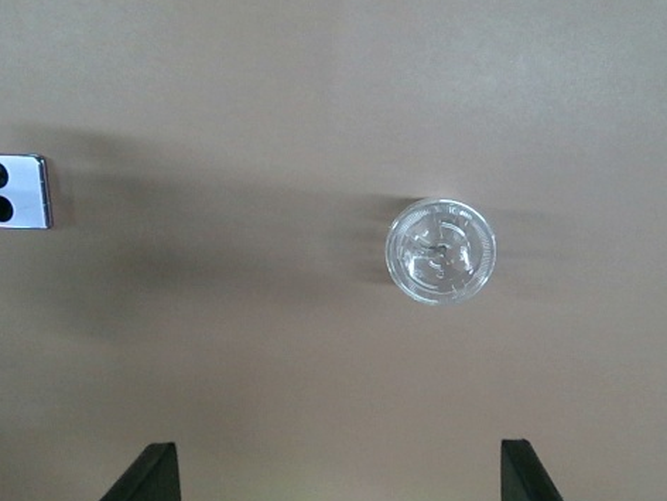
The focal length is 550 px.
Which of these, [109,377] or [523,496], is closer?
[523,496]

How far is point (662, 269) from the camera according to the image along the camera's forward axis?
0.598 meters

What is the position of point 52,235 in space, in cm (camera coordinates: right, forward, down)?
(-33.8, 68.6, -1.8)

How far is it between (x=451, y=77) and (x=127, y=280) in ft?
1.481

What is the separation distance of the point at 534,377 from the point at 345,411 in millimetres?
239

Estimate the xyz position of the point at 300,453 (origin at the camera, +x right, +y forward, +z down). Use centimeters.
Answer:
(-4.2, 71.5, 26.4)

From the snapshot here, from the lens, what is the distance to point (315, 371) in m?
0.684

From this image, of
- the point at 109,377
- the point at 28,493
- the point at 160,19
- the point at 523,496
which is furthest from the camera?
the point at 28,493

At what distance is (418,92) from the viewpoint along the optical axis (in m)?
0.589

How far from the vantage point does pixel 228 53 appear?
23.88 inches

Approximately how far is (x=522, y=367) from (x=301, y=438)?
0.964 ft

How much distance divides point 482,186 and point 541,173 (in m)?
0.067

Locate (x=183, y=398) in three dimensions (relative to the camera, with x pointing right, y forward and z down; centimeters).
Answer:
(-19.2, 71.7, 19.0)

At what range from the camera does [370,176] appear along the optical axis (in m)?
0.618

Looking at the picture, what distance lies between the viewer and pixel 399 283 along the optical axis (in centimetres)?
49.6

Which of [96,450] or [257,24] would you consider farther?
[96,450]

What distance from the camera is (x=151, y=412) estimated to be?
72.9 cm

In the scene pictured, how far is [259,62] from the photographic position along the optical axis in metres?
0.605

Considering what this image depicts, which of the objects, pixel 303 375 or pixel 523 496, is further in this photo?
pixel 303 375

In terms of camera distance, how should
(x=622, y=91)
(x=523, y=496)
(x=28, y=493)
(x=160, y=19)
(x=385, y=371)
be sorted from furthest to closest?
1. (x=28, y=493)
2. (x=385, y=371)
3. (x=160, y=19)
4. (x=622, y=91)
5. (x=523, y=496)

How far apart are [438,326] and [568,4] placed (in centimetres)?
37.9

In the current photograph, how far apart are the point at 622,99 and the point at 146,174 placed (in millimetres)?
539

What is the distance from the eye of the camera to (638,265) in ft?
1.968
